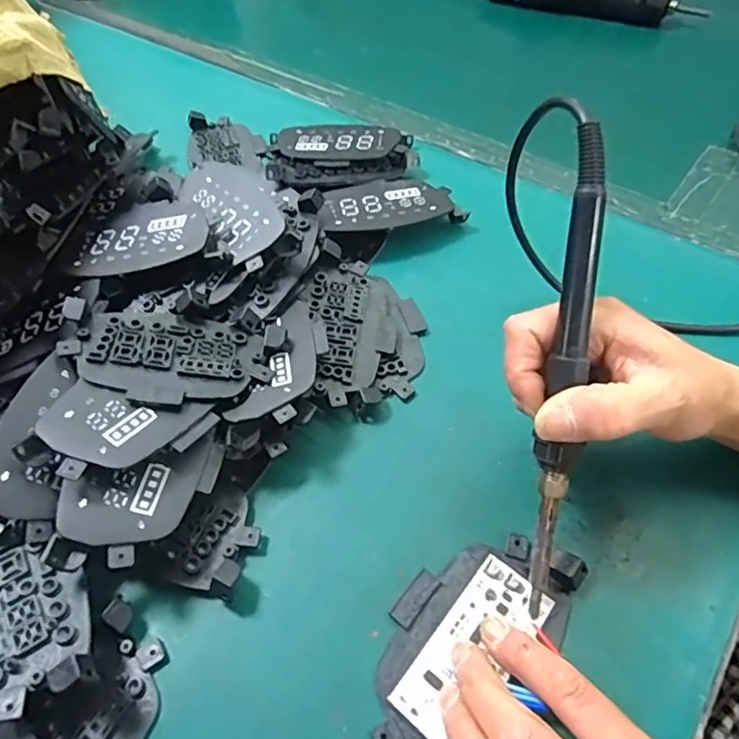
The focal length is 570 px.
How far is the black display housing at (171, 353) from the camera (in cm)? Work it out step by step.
Edge pixels: (76, 367), (269, 368)
True size ~ 10.8 cm
Apparent size = sqrt((269 - 76)**2 + (368 - 367)**2) = 193 px
Distance from the camera = focal length * true size / apparent size = 570 * 10.8 / 193 = 31.9 cm
